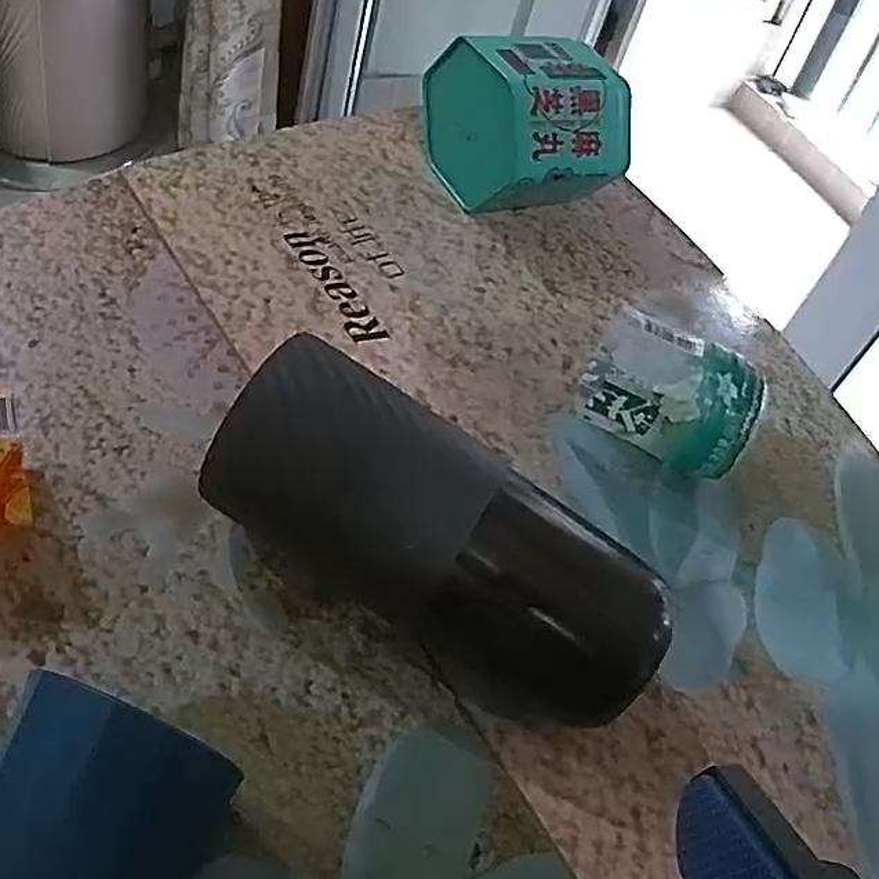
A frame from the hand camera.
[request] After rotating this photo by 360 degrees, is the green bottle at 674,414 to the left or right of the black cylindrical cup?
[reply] right
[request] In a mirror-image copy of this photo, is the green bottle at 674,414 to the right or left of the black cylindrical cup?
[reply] left
